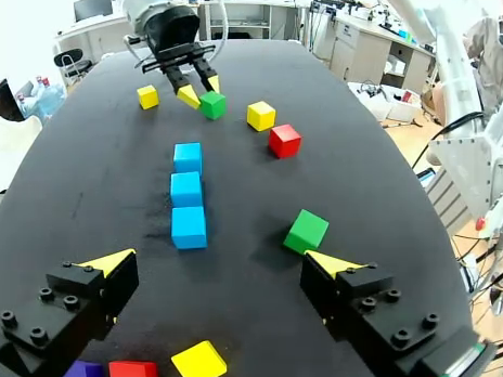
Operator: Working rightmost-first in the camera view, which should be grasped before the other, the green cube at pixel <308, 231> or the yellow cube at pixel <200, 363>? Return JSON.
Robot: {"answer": "the green cube"}
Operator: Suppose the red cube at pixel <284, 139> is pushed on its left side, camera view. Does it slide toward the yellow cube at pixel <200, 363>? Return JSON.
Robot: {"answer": "no"}
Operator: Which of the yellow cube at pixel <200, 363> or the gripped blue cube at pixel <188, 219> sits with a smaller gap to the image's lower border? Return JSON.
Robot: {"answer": "the yellow cube"}
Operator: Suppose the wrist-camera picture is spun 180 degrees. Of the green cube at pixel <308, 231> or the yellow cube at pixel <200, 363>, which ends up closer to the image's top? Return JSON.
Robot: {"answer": "the yellow cube"}
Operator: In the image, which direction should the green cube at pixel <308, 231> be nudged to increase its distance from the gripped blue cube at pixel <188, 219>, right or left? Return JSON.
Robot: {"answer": "right"}
